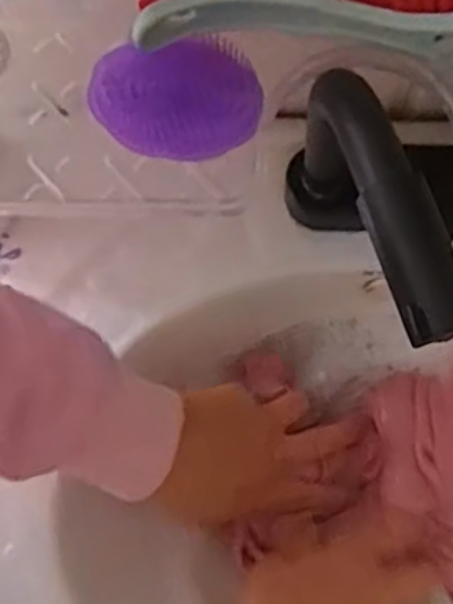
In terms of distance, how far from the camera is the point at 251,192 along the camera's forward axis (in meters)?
0.52

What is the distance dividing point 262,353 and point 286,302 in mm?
56

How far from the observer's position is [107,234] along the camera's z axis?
0.54 metres

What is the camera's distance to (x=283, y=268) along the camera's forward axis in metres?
0.52

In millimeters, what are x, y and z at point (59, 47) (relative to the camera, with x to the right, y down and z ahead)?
(-79, -122, 398)

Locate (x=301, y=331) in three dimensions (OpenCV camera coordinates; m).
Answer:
(0.053, 0.021, 0.581)

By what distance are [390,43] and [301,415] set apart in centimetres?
26.9

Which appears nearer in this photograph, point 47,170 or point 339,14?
point 339,14

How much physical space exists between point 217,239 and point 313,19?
0.20 m

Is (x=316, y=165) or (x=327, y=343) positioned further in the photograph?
(x=327, y=343)

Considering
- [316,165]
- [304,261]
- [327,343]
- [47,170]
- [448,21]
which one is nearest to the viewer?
[448,21]

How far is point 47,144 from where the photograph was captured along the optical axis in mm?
395

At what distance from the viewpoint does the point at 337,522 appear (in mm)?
538

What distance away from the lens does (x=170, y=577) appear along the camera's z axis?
54.2 cm

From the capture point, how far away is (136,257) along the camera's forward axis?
531 millimetres

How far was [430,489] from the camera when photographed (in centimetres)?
51.8

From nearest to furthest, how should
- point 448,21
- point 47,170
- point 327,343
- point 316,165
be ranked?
point 448,21 < point 47,170 < point 316,165 < point 327,343

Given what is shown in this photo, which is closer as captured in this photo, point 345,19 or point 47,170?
point 345,19

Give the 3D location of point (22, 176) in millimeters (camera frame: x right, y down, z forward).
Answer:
(-93, -58, 389)

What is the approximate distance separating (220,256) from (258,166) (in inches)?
2.47

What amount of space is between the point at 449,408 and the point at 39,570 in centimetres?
27.8

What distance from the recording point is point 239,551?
1.777 ft

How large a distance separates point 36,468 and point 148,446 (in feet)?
0.19
